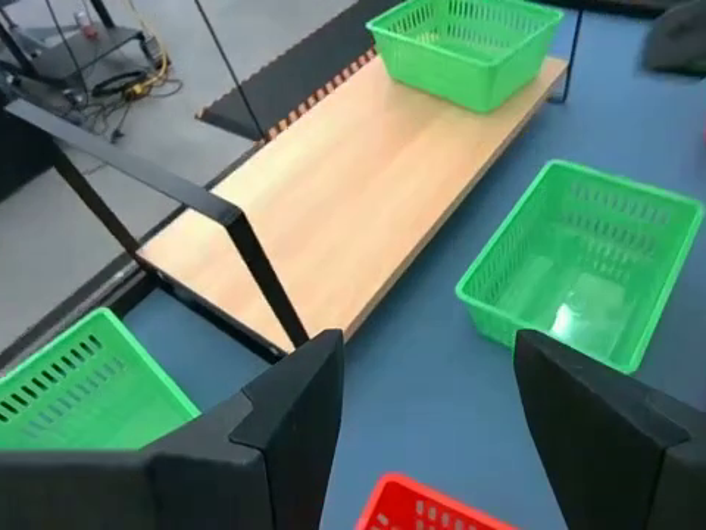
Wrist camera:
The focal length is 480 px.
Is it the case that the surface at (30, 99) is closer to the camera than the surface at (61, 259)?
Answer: No.
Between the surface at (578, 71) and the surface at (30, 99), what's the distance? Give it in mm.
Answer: About 2922 millimeters.
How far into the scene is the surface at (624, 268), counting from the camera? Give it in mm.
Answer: About 353 millimeters.
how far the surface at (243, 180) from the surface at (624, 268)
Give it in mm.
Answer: About 327 millimeters.
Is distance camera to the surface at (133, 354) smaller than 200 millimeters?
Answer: No.
